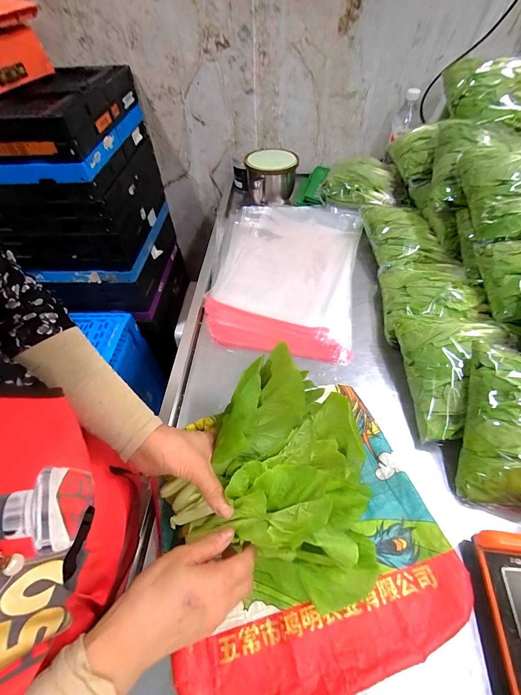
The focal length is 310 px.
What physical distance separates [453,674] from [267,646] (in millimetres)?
186

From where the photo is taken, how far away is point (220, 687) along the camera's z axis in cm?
30.4

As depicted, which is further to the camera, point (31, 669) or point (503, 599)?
point (503, 599)

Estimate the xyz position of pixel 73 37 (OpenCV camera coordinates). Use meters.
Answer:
(-0.502, -0.833, 0.831)

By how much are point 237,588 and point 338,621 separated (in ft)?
0.444

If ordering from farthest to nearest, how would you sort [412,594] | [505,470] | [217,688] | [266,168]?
[266,168] → [505,470] → [412,594] → [217,688]

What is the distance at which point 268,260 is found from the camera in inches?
29.52

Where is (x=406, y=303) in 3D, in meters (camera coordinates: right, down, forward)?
(0.267, -0.081, 0.564)

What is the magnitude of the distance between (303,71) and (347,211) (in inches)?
17.94

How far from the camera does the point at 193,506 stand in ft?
1.116

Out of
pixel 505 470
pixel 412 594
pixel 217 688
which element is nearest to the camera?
pixel 217 688

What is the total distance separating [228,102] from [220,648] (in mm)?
1248

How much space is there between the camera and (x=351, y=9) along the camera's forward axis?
836 millimetres

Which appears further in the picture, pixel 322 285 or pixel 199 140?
pixel 199 140

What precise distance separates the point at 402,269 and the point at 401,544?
19.15 inches

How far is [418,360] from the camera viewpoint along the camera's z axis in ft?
1.580

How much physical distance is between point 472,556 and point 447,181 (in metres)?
0.673

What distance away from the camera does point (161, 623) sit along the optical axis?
0.241m

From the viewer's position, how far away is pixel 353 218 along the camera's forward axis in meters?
0.818

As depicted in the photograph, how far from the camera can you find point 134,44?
33.32 inches

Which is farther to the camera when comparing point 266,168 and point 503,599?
point 266,168

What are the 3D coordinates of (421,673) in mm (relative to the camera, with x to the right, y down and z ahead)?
(160, 324, 308)

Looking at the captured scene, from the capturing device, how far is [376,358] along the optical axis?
560mm
